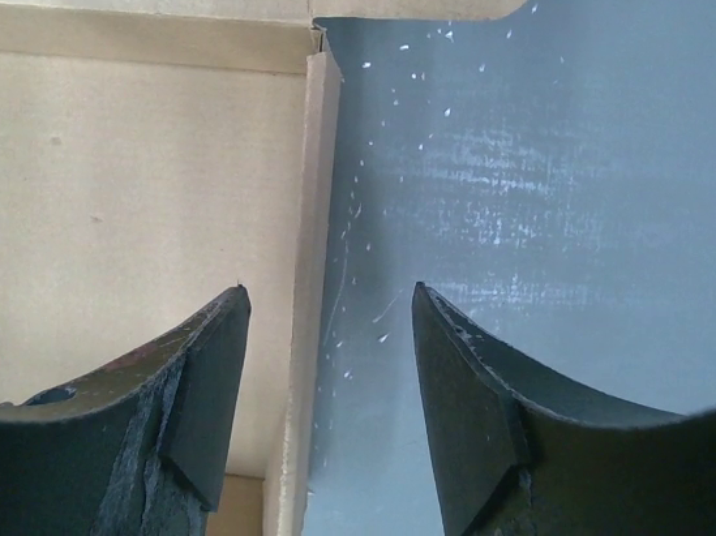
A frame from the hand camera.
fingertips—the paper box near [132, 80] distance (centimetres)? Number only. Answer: 12.3
